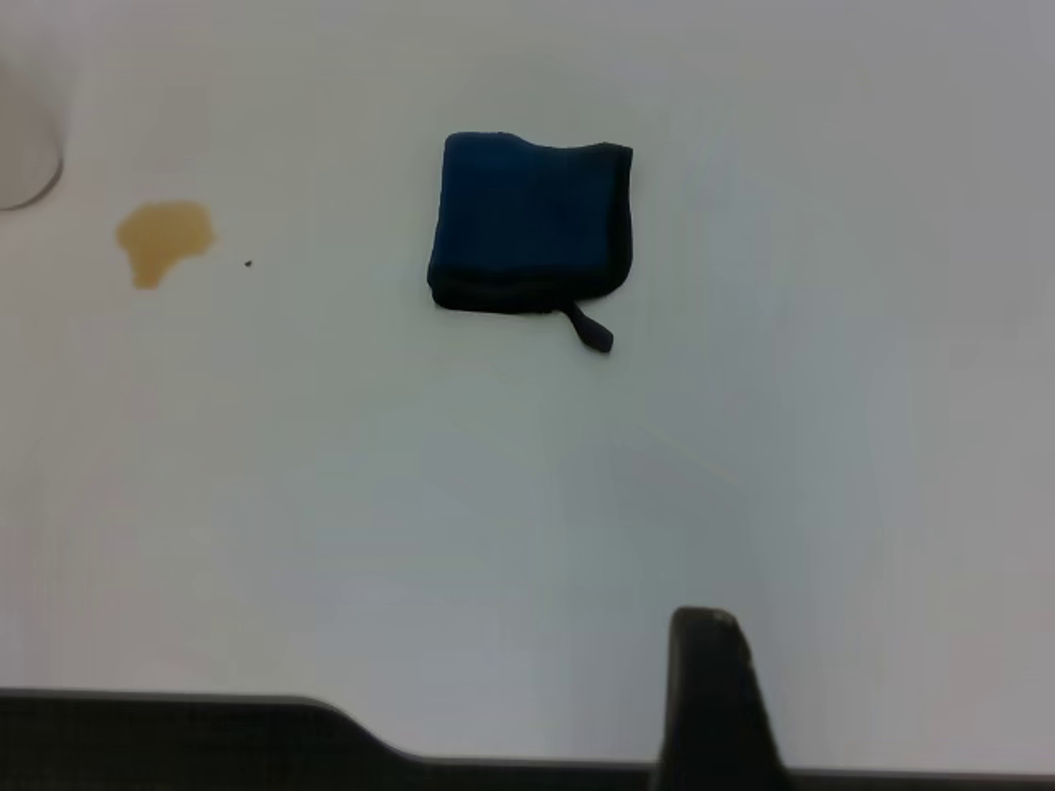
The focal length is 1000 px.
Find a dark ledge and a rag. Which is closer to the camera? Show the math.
Dark ledge: pixel (165, 740), depth ≈ 44.7 cm
Rag: pixel (529, 223), depth ≈ 56.6 cm
Compare the depths: 44.7 < 56.6
Closer: dark ledge
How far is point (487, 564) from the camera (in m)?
0.484
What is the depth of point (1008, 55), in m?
0.641
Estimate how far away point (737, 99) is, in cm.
62.7
